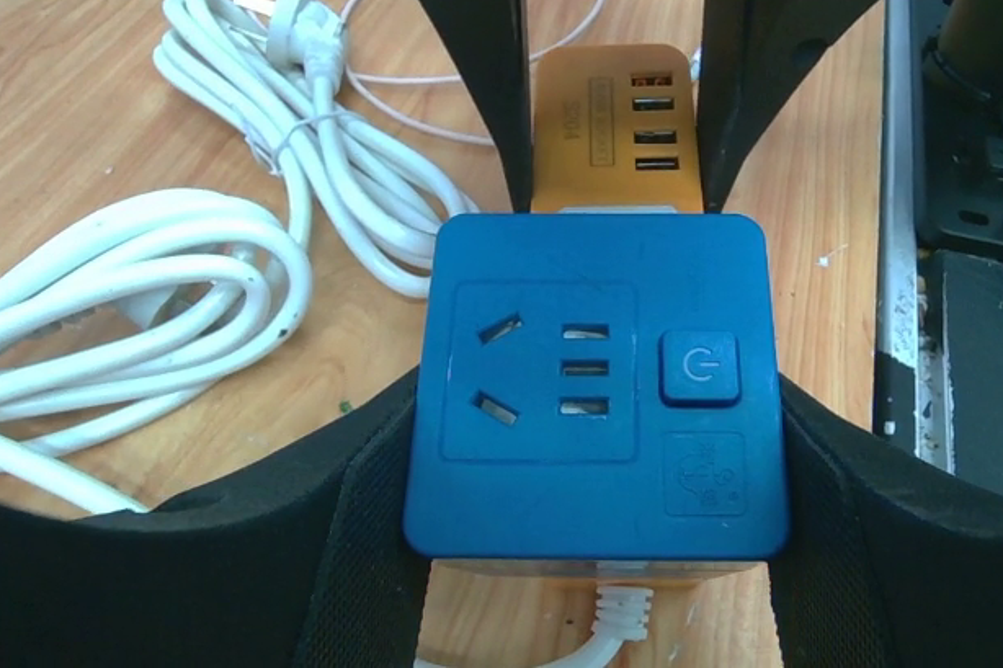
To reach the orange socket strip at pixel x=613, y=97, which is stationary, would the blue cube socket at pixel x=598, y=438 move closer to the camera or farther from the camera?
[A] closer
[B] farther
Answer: [B]
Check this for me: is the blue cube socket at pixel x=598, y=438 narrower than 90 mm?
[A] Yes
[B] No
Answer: [A]
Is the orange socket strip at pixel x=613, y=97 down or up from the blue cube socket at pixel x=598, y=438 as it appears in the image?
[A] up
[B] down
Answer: [A]
